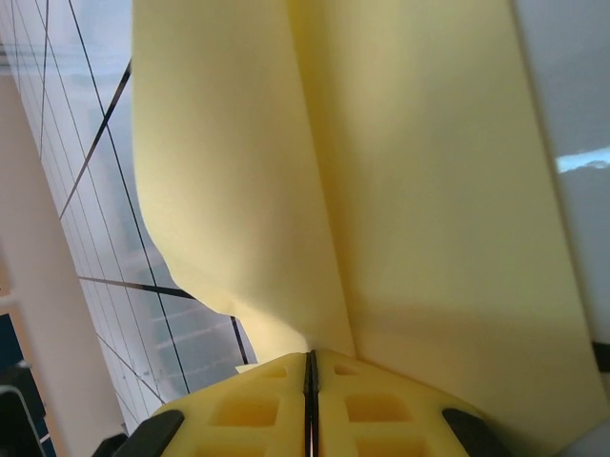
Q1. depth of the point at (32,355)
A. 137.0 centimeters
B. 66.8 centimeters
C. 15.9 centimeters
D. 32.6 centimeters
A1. B.

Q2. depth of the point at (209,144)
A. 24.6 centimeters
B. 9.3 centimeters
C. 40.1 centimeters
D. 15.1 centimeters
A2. B.

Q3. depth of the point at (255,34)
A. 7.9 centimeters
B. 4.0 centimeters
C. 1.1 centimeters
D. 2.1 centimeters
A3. A.

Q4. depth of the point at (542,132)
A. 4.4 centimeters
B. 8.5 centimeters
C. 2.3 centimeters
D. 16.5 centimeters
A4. A.

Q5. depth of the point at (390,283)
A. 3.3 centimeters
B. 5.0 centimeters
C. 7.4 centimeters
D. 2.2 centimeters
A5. C.

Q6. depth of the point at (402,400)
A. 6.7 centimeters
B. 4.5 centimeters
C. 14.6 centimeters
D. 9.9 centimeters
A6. A.

